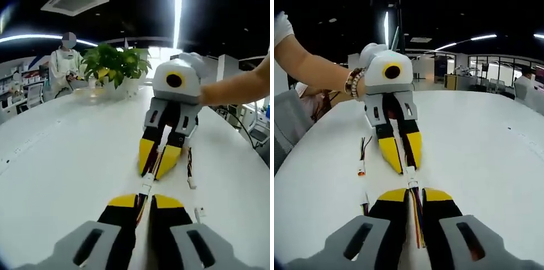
What is the distance between the camera and the white JST connector @ x=146, y=187, in centimeters? Answer: Around 12.9cm
Depth reading at the white table @ x=52, y=169, in centimeters? Answer: Around 15.4cm
How far into the scene is the spot at x=124, y=149, counting from the camera, in centimeters? Answer: Around 21.3cm
If I'm looking through this camera, how far away is the small white connector @ x=198, y=213, in centimeters? Answer: Around 9.9cm
How far does the potted plant @ x=115, y=65 lie from the point of view of this shot, in centimeters? Answer: Around 47.9cm
I need the actual distance from the potted plant @ x=115, y=65 to the white table @ x=52, y=169, not the on-screen one. [centimeters] Answer: Around 50.0cm
How far is the spot at x=140, y=213 from where the picture was taken, in centimeters? Answer: Around 10.2cm
